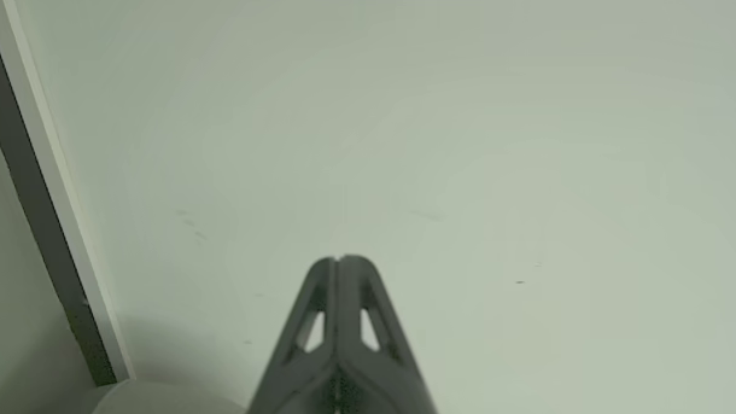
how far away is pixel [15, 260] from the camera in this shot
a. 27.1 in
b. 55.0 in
a.
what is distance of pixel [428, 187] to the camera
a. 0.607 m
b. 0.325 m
a.
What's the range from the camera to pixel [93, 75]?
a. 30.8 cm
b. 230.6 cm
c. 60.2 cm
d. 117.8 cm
c.
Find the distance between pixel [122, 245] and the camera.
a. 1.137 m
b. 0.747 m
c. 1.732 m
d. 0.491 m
b.
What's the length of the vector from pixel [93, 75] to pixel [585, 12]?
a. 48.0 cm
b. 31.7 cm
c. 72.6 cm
a.
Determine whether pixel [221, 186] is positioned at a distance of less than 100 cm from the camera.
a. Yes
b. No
a.
